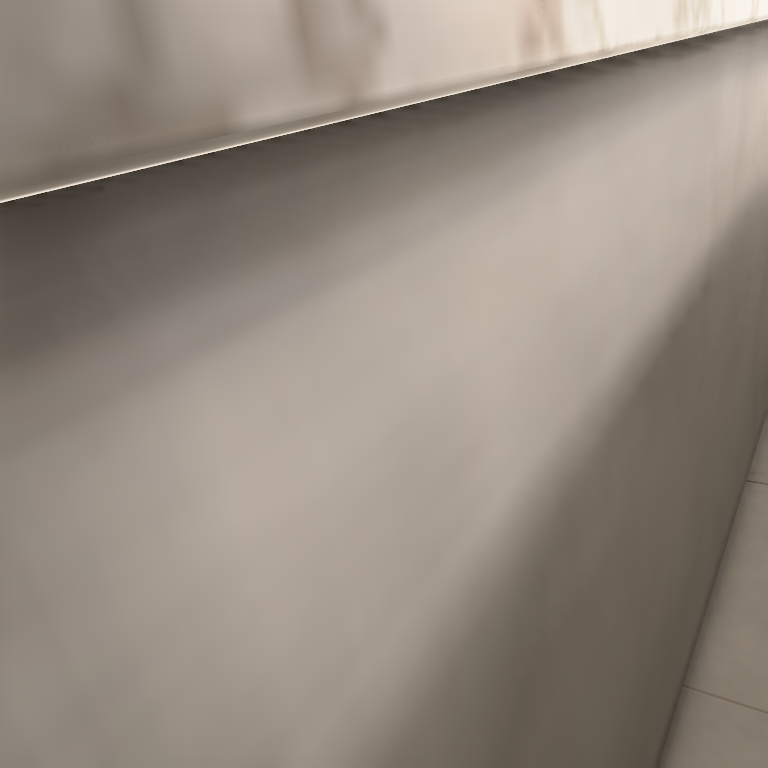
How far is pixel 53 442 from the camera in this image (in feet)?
0.57

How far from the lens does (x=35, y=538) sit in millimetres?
172

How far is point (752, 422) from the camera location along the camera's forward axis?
1.47 meters

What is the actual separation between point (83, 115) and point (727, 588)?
1.35m

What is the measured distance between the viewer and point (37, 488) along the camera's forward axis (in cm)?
17.1

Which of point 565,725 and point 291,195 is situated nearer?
point 291,195

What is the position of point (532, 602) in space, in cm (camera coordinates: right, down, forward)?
(10.1, 14.8, 47.0)

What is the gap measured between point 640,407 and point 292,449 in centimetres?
49.8

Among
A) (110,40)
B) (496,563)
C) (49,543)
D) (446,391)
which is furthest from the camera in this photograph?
(496,563)

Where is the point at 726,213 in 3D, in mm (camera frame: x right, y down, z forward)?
(468, -233, 947)

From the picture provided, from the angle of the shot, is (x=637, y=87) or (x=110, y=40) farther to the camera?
(x=637, y=87)

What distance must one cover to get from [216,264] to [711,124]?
0.78 m

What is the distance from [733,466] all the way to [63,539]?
1332mm

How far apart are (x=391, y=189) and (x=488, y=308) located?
0.353 ft

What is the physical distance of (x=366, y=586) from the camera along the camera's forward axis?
11.73 inches

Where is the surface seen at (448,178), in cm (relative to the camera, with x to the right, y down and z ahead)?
(3.0, -9.5, 32.0)

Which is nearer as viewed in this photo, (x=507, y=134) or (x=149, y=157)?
(x=149, y=157)

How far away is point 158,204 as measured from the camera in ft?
0.63

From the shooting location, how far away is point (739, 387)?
1243 mm

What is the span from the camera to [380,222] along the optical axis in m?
0.28

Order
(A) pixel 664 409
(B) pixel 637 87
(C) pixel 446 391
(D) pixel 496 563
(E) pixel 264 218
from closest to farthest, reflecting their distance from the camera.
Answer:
(E) pixel 264 218 → (C) pixel 446 391 → (D) pixel 496 563 → (B) pixel 637 87 → (A) pixel 664 409

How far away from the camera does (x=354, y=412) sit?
27.8 cm

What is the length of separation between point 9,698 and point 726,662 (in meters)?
1.16
